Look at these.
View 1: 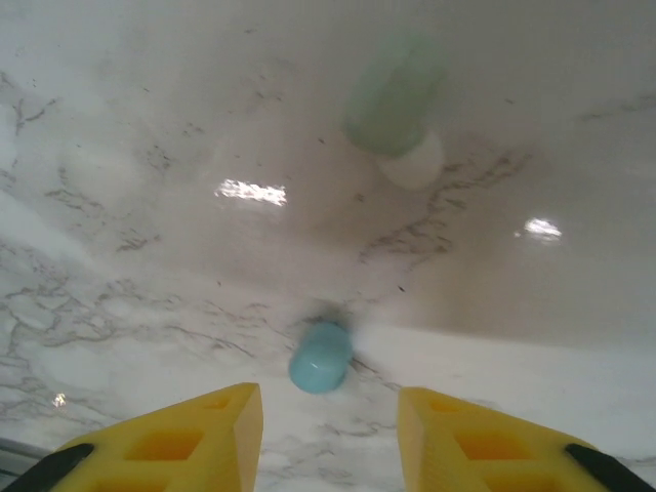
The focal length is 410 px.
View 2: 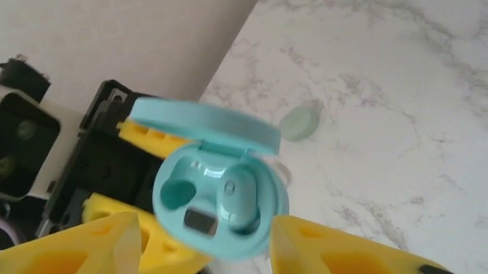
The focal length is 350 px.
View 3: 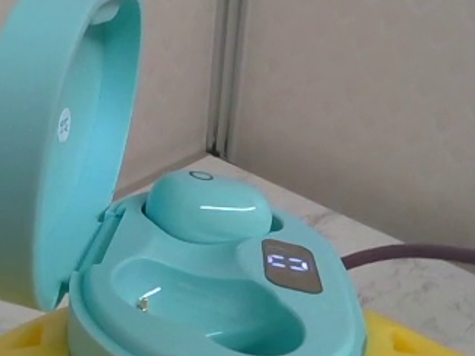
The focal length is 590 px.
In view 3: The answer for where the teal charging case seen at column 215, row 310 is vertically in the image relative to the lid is down.
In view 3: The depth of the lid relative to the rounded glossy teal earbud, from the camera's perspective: closer.
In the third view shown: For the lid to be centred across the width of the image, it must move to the right.
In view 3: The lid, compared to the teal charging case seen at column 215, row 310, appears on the left side in the image.
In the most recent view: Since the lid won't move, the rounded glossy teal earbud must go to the left in the image to meet it.
